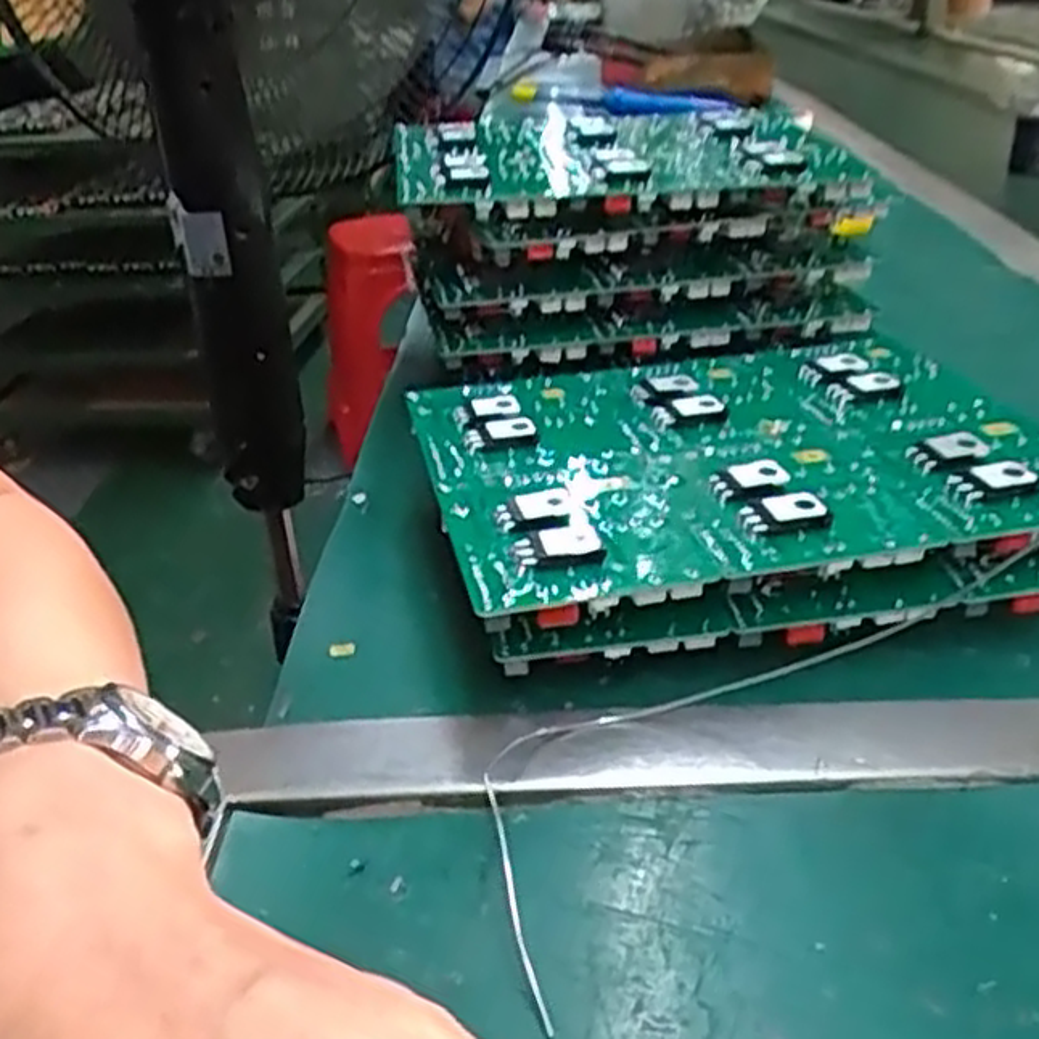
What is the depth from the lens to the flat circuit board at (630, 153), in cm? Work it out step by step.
Edge pixels: (393, 156), (847, 153)
Actual size parallel to the image plane ≈ 22.8 cm
Size in pixels = sqrt((847 - 393)^2 + (156 - 153)^2) = 454 px
Focal length ≈ 1060 px
Distance from the camera = focal length * actual size / size in pixels = 1060 * 22.8 / 454 = 53.2 cm
